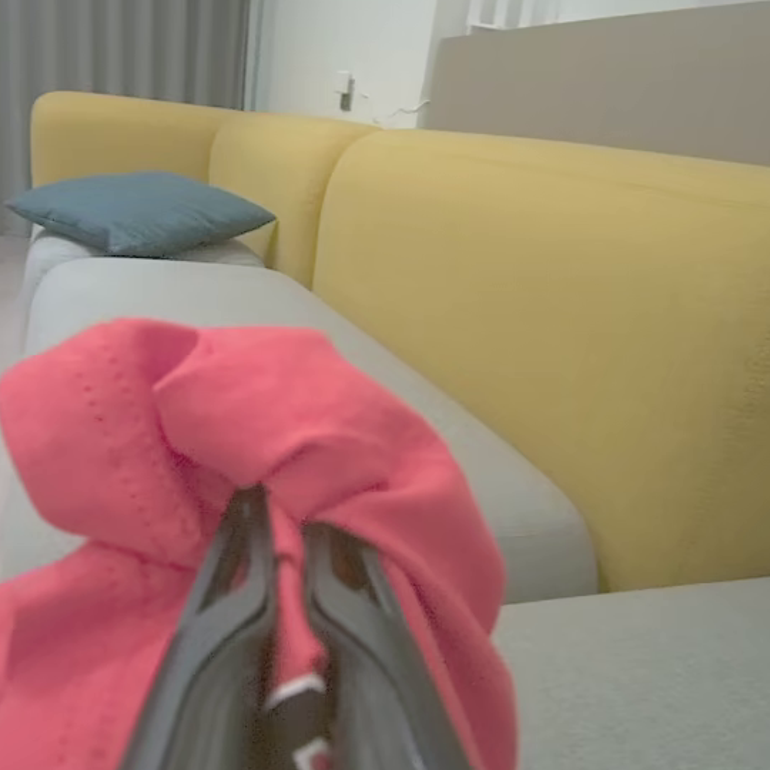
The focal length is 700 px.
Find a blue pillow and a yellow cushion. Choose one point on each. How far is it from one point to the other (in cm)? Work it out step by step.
Blue pillow: pixel (131, 214), depth ~ 155.3 cm
Yellow cushion: pixel (689, 317), depth ~ 64.5 cm
Difference across the image ~ 82.3 cm
Depth difference = 155.3 - 64.5 = 90.8 cm
Total distance = sqrt(difference across the image**2 + depth difference**2) = sqrt(82.3**2 + 90.8**2) = 122.5 cm
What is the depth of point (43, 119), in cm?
253.2
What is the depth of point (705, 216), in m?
0.656
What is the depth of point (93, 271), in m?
1.319
